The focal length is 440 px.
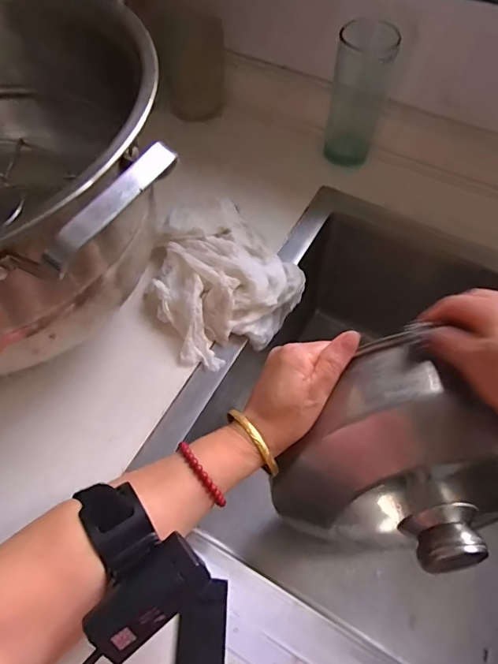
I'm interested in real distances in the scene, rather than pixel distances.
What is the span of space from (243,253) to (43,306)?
8.22 inches

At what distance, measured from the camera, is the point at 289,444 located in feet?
1.10

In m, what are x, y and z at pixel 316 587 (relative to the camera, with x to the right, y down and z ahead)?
(0.074, 0.279, 0.487)

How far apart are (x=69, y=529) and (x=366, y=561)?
0.35 meters

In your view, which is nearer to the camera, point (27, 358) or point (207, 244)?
point (27, 358)

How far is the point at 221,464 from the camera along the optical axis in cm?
31.9

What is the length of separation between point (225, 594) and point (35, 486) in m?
0.17

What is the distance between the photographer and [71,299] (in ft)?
0.98

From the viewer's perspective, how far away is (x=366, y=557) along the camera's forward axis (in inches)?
19.31

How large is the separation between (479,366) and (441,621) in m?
0.35

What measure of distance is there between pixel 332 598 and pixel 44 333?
41.3cm

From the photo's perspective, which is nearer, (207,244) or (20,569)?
(20,569)

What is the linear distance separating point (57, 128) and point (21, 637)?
1.459 feet

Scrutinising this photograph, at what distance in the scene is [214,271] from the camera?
0.40 metres

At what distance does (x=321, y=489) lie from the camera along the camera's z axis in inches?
14.06

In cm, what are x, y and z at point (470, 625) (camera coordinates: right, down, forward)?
(22.9, 30.3, 45.9)

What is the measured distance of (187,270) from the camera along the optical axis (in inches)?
16.55

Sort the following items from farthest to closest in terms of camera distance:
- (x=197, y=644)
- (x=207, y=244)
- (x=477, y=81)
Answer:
(x=477, y=81) → (x=207, y=244) → (x=197, y=644)

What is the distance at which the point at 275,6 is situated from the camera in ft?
1.98

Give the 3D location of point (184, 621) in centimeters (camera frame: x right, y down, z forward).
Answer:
(-4.3, 19.4, 29.9)

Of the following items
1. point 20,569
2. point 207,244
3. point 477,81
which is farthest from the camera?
point 477,81

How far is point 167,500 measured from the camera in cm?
29.8

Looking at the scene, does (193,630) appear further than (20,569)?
Yes
